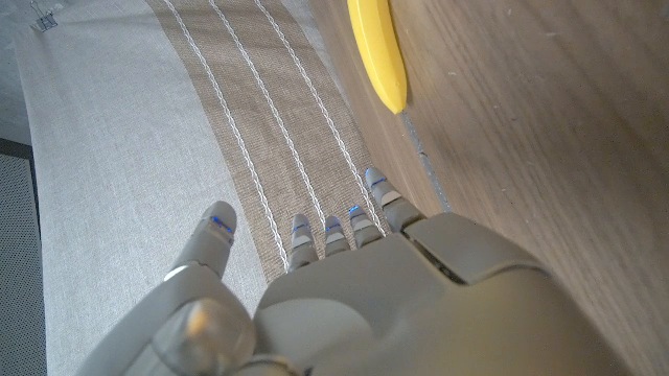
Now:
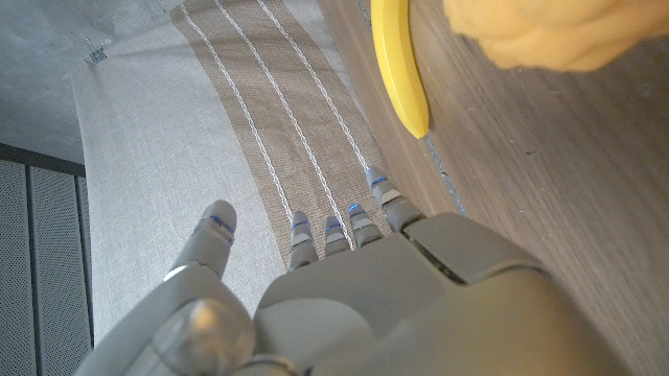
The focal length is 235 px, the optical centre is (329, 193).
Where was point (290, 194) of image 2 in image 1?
[265, 180]
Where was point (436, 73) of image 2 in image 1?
[414, 35]
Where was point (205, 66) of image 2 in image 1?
[172, 39]
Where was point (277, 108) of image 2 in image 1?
[252, 87]
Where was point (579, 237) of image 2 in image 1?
[569, 216]
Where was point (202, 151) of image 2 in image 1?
[168, 133]
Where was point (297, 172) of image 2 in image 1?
[273, 157]
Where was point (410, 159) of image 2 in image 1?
[389, 141]
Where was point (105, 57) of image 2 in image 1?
[55, 25]
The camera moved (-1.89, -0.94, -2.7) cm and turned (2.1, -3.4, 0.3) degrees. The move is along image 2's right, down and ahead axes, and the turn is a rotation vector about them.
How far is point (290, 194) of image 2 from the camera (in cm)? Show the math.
Match in image 1: (265, 180)
Lens distortion: small
With the camera's turn undone = (265, 180) rotated by (-2.1, 3.4, -0.3) degrees = (280, 189)
Shift in x = 280 - 290 = -10 px
Pixels from centre = 280 - 329 = -49 px
Depth = (focal length * move right - pixels from centre * move ahead) / shift = (235 * (-1.89) - (-49) * (-2.7)) / (-10) = (-444.15 - 132.3) / (-10) = -576.45 / (-10) = 57.6 cm
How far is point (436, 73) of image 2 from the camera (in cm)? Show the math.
Match in image 1: (414, 35)
Lens distortion: small, but non-square pixels can throw off triangulation
Depth by eye: about 21.6 cm
